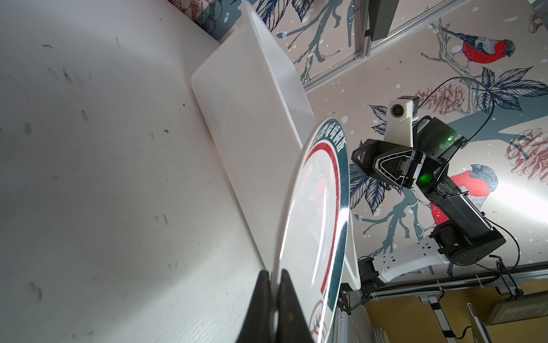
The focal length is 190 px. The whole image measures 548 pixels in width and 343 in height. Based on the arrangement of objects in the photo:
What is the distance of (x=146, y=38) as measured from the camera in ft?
0.918

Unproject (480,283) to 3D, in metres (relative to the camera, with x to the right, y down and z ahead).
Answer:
(0.831, 0.436, 0.770)

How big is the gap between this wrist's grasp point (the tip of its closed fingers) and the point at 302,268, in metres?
0.079

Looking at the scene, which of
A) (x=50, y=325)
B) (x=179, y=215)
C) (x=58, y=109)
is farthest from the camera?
(x=179, y=215)

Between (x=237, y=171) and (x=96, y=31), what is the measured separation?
227 mm

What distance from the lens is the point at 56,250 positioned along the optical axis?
135mm

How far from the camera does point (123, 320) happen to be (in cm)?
15.4

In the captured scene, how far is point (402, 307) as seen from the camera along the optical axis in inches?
36.10

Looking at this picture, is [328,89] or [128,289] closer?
[128,289]

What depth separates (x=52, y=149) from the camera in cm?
15.1

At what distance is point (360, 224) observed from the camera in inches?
37.76

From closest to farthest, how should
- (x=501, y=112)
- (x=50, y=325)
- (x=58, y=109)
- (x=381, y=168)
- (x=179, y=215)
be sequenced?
(x=50, y=325), (x=58, y=109), (x=179, y=215), (x=381, y=168), (x=501, y=112)

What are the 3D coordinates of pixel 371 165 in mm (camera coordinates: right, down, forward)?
(187, -3, 364)

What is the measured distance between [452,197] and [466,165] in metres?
0.533

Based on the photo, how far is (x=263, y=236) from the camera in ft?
1.045

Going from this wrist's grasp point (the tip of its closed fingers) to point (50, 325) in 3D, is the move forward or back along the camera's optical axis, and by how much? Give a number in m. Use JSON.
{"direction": "forward", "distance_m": 0.029}

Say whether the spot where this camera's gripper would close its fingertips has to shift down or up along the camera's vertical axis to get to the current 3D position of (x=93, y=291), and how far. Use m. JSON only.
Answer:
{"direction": "down", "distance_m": 0.036}

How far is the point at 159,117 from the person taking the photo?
0.253 m

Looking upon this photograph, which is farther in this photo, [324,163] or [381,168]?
[381,168]

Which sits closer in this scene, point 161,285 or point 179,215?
point 161,285

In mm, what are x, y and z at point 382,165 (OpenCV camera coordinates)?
(193, -3, 338)

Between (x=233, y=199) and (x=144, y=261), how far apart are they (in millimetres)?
162

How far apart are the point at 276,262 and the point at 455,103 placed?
1042 millimetres

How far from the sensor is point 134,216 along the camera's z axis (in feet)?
0.613

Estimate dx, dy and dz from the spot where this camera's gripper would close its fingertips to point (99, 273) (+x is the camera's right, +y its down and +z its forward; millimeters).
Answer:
(-135, 27, 57)

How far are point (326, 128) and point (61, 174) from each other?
0.209 m

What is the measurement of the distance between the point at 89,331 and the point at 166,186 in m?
0.127
